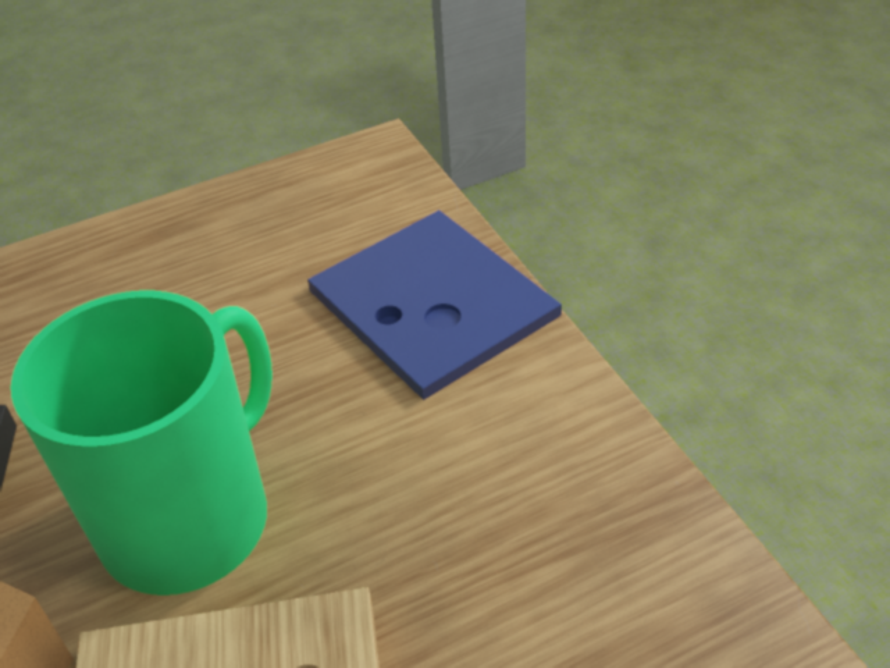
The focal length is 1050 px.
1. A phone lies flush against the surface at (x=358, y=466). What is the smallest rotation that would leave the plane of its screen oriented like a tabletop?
0 degrees
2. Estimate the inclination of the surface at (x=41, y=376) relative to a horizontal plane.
89 degrees
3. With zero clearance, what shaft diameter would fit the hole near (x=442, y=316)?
1.9 cm
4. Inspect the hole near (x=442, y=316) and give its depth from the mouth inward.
0.4 cm
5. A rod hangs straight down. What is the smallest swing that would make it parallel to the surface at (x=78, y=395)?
1 degree
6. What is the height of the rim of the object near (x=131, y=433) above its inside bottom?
9.6 cm
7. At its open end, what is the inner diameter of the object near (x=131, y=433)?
7.3 cm
